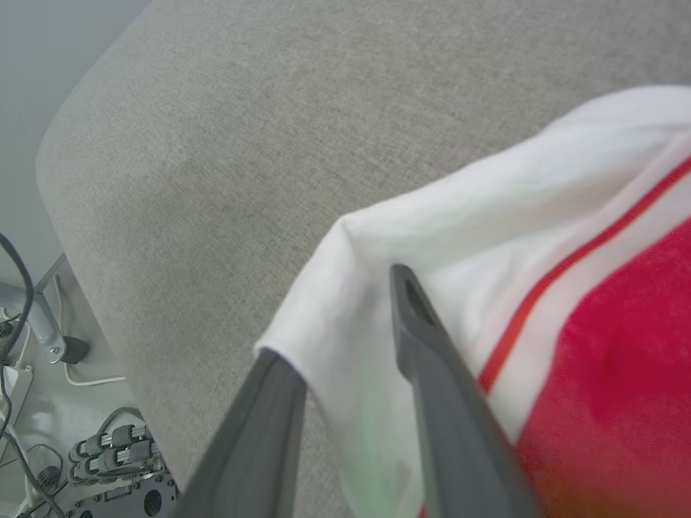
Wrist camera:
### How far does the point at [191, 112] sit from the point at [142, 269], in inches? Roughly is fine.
Approximately 4 in.

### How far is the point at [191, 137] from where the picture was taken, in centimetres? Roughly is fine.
Approximately 22 cm.

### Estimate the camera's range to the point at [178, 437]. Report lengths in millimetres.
Approximately 162 mm.

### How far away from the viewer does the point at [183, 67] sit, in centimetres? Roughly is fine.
Approximately 26 cm.

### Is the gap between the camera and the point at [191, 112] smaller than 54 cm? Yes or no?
Yes.

